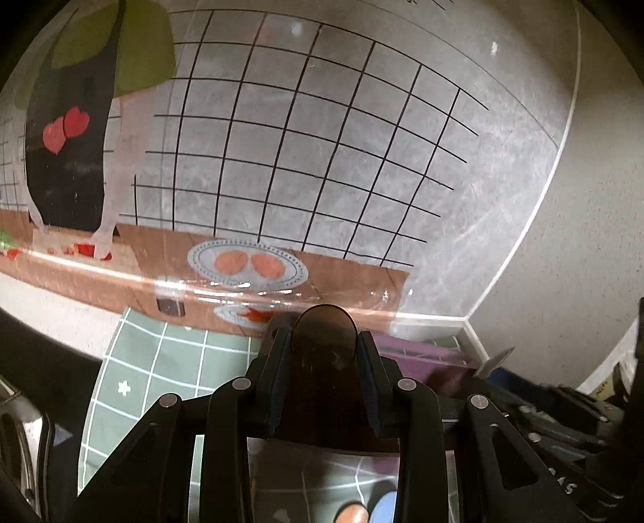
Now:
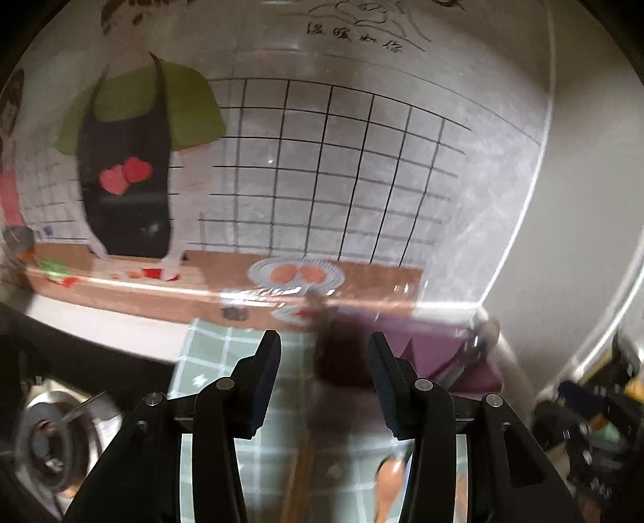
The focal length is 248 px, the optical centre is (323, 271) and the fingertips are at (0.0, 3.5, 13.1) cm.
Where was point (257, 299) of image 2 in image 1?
[198, 291]
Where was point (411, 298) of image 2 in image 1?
[390, 306]
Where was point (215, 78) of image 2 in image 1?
[177, 10]
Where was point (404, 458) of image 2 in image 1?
[367, 507]
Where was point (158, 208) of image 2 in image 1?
[91, 169]
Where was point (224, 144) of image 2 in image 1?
[172, 87]
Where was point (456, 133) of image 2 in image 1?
[471, 110]
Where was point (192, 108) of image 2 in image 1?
[142, 45]
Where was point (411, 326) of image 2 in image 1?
[386, 341]
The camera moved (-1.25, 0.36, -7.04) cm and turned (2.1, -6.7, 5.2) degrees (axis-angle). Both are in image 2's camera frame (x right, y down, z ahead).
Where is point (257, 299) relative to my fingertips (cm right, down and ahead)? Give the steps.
Match in image 1: (198, 291)
Lens distortion: too large to triangulate
Estimated depth ≈ 31.1 cm
Right of the camera ≈ -8.5 cm
Down from the camera ≈ 3.5 cm
Offset = (right, down, depth) - fingertips = (-8.5, 3.5, 31.1) - (0.0, 3.5, 13.1) = (-8.5, 0.0, 18.0) cm
Between the fingers? no
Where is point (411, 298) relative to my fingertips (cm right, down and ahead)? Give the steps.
Match in image 1: (390, 306)
Lens distortion: too large to triangulate
Estimated depth ≈ 34.2 cm
Right of the camera ≈ 12.8 cm
Down from the camera ≈ 3.9 cm
Offset = (right, down, depth) - fingertips = (12.8, 3.9, 34.2) - (0.0, 3.5, 13.1) = (12.8, 0.4, 21.1) cm
Between the fingers? no
